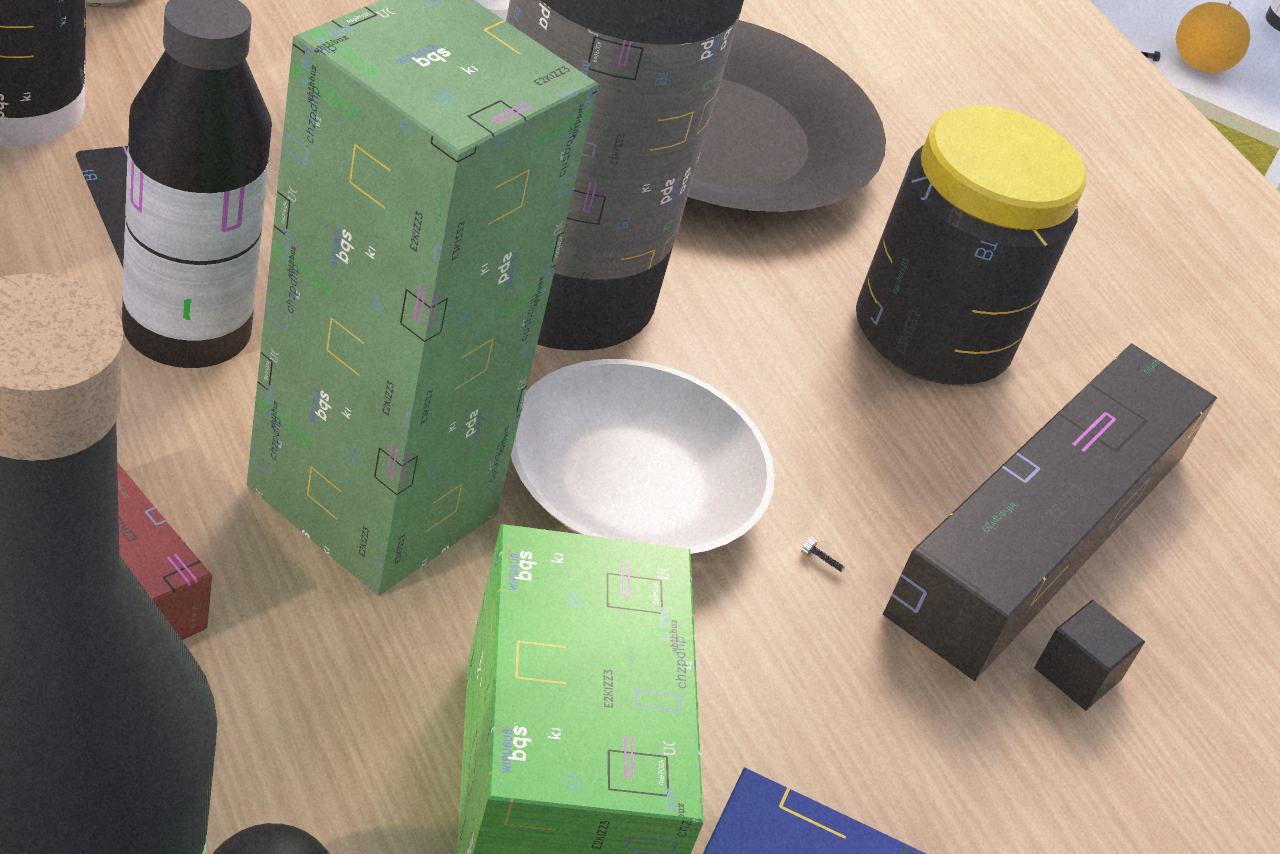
Prompt: Check whether the width of the jar at (971, 244) is under 50 mm. Yes or no?
Response: No

Prompt: What would the jar at (971, 244) measure tip to tip? In millimetres, please. No need to be exact.
Response: 121 mm

Prompt: The box at (582, 700) and the bowl at (642, 455): which of them is farther from the lens?
Response: The bowl

